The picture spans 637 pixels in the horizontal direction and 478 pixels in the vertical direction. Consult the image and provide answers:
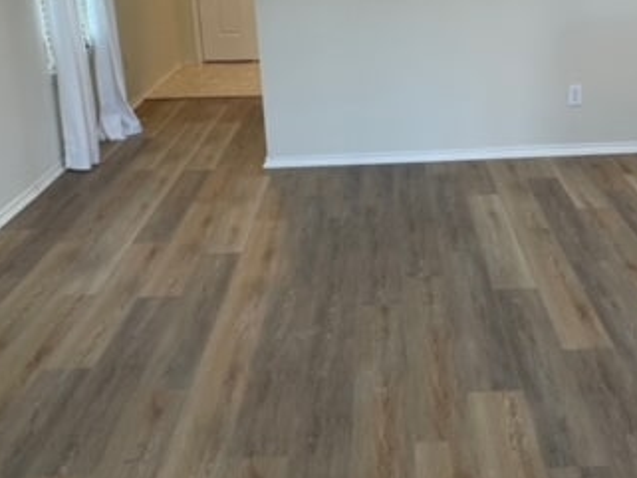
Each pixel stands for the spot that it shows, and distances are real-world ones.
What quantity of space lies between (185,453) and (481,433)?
0.81 meters

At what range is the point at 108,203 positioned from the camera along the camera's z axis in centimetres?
480

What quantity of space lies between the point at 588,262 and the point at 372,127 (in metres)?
1.86

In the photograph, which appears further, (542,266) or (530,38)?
(530,38)

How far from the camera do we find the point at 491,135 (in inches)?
202

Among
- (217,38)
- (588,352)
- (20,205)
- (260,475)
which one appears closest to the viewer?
(260,475)

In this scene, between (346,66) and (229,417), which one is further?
(346,66)

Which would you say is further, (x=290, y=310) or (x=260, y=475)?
(x=290, y=310)

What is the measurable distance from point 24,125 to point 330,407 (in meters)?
2.85

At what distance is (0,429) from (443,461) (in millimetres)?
1279

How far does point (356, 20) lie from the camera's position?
16.4 ft

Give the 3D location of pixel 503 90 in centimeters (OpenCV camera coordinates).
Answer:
(102, -82, 505)

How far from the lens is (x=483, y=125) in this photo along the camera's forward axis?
16.8 feet

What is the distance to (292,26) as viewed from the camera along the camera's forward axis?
5024 mm

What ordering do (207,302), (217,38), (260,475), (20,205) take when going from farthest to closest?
(217,38) → (20,205) → (207,302) → (260,475)

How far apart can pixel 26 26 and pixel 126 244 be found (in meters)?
1.50

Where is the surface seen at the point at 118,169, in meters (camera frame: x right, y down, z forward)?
(-1.13, -0.40, 5.39)

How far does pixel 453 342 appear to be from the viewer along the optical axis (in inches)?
122

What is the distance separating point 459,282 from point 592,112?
2030 mm

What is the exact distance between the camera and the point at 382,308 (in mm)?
3379

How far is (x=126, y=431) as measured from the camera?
2718mm

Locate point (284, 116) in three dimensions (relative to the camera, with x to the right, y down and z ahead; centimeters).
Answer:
(-18, -69, 520)

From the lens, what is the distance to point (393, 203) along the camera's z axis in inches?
179
